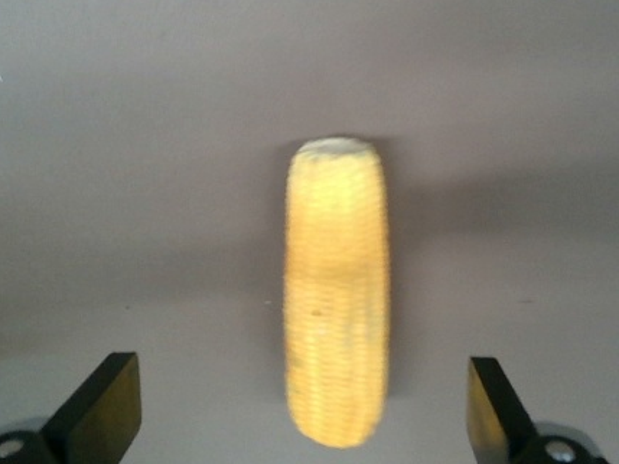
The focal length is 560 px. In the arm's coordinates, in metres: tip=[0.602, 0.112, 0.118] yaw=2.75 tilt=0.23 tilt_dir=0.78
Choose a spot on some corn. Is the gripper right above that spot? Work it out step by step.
Corn: at (338, 294)
Going straight down, the gripper lands at: (334, 247)
Error right in the picture ~ 0.002 m
Error up in the picture ~ -0.022 m
Picture right, in the arm's axes = (cos(yaw), sin(yaw)) = (cos(2.75), sin(2.75)) = (-0.924, 0.382)
Picture up, in the arm's axes = (-sin(yaw), cos(yaw)) = (-0.382, -0.924)
Move = error right * picture right + error up * picture up = 0.002 * (-0.924, 0.382) + (-0.022) * (-0.382, -0.924) = (0.007, 0.021) m
New position = tip + move = (0.602, 0.112) + (0.007, 0.021) = (0.609, 0.133) m
Distance to move = sqrt(0.007**2 + 0.021**2) = 0.022 m
Lined up (within 0.02 m)? 0.022 >= 0.02, so no
